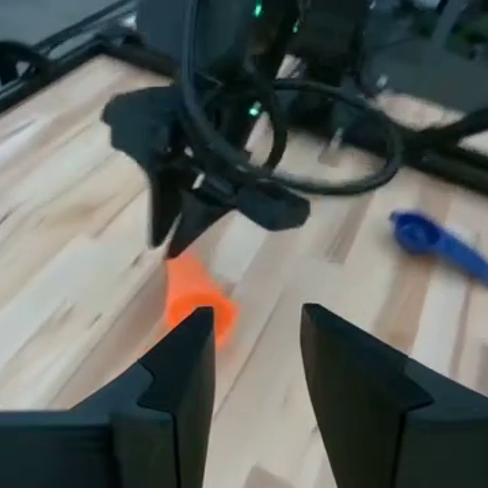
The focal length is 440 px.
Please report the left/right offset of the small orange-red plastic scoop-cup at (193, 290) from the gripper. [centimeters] left by 3.3 cm
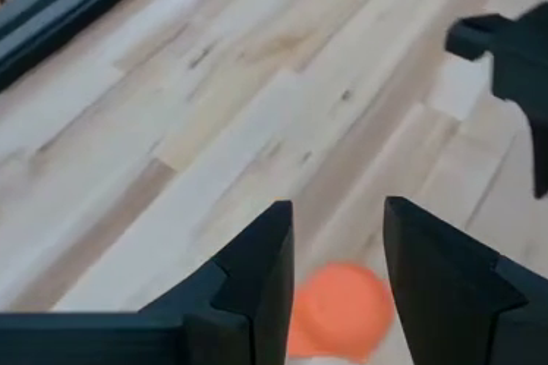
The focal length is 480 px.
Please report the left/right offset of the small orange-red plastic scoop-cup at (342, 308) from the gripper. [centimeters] right by 2.2 cm
